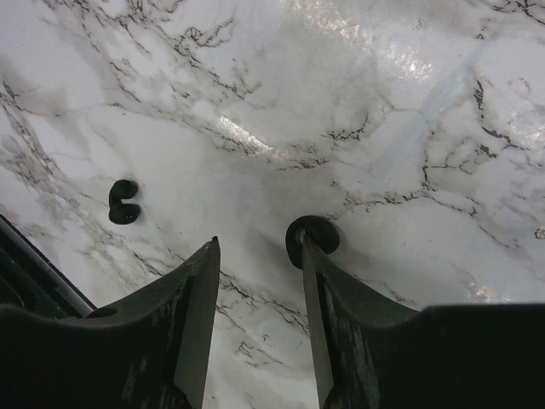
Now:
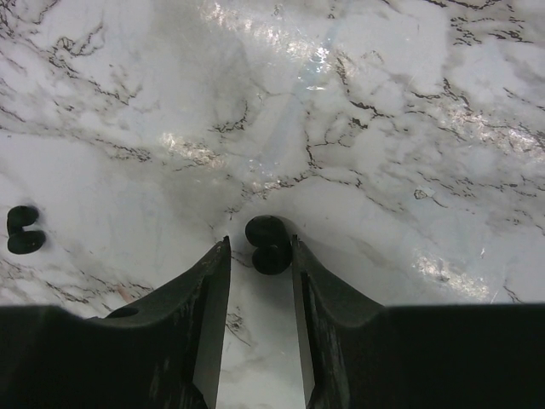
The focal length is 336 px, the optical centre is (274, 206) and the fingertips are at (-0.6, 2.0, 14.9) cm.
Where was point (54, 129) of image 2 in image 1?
[167, 112]
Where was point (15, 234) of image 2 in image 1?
[116, 205]
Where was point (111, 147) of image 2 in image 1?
[219, 138]
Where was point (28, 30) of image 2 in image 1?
[160, 17]
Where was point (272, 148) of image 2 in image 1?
[385, 163]
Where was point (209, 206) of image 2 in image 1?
[307, 209]
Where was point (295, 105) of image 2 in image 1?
[419, 123]
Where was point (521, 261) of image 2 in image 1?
out of view
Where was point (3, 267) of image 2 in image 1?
[97, 232]
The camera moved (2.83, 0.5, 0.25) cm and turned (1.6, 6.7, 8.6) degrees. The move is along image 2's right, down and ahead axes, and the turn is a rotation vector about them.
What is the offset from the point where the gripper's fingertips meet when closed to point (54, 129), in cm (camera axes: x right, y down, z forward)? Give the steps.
In image 1: (167, 112)
Lens distortion: small
Without the rotation = (167, 112) rotated by (-1.6, -6.7, -8.6) degrees = (110, 138)
Shift in x = 110 - 54 = 56 px
Pixels from centre = 110 - 274 = -164 px
Depth = (focal length * move right - pixels from centre * move ahead) / shift = (336 * 2.83 - (-164) * 0.25) / 56 = (950.88 - (-41)) / 56 = 991.88 / 56 = 17.7 cm
Right of the camera ~ -11.8 cm
Down from the camera ~ -4.1 cm
Offset = (right, down, depth) - fingertips = (-11.8, -4.1, 17.7) - (-0.6, 2.0, 14.9) = (-11.2, -6.1, 2.8) cm
If I closed now, would that point be between the fingertips? no
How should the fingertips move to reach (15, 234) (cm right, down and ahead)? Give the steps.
In image 1: (116, 205)
Lens distortion: small
Without the rotation = (116, 205) rotated by (-1.6, -6.7, -8.6) degrees = (67, 243)
Shift in x = 67 - 15 = 52 px
Pixels from centre = 67 - 274 = -207 px
Depth = (focal length * move right - pixels from centre * move ahead) / shift = (336 * 2.83 - (-207) * 0.25) / 52 = (950.88 - (-51.75)) / 52 = 1002.63 / 52 = 19.3 cm
Right of the camera ~ -15.2 cm
Down from the camera ~ 1.7 cm
Offset = (right, down, depth) - fingertips = (-15.2, 1.7, 19.3) - (-0.6, 2.0, 14.9) = (-14.6, -0.3, 4.4) cm
If I closed now, would that point be between the fingertips? no
